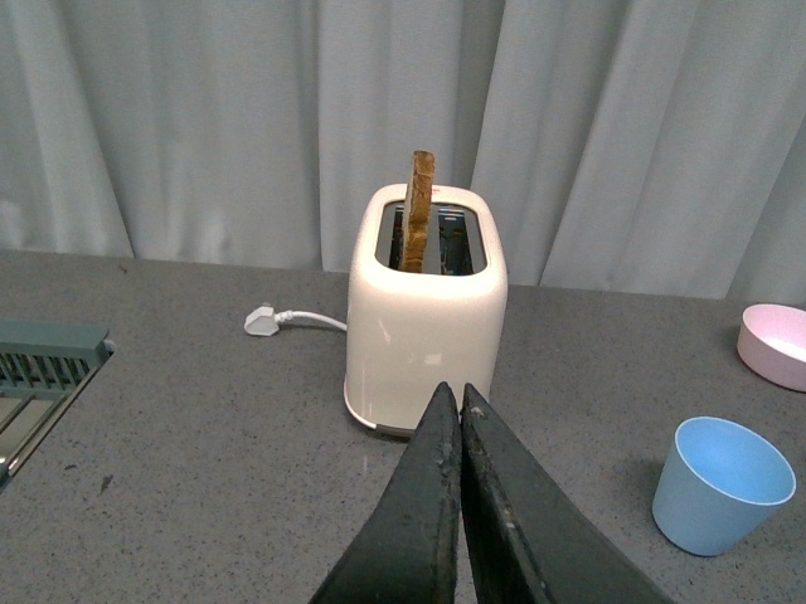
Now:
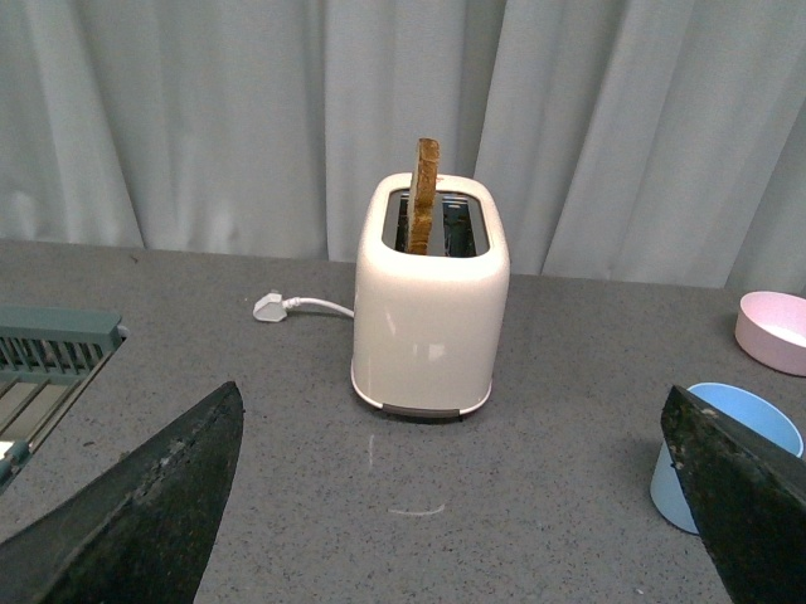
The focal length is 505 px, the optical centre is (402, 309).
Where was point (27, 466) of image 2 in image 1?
[5, 491]
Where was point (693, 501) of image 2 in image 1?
on the gripper
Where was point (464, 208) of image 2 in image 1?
[460, 220]
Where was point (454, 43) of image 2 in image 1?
[450, 50]
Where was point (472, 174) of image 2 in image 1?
[470, 183]
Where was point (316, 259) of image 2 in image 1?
[310, 270]
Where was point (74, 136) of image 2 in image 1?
[61, 144]
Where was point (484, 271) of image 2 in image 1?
[480, 289]
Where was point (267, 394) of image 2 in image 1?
[257, 413]
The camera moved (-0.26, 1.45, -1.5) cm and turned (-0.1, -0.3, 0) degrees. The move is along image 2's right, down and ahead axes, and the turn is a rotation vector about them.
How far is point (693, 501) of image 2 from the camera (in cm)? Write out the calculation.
Match in image 1: it moves with the camera, so can't triangulate
Estimated depth ≈ 9.0 cm
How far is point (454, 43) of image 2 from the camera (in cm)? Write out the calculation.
Match in image 1: (450, 50)
Lens distortion: small
Corrected for the turn = (450, 50) rotated by (0.1, 0.3, 0) degrees = (453, 49)
Disparity in y = 49 - 43 = 6 px, too small to triangulate
Estimated depth ≈ 57.5 cm
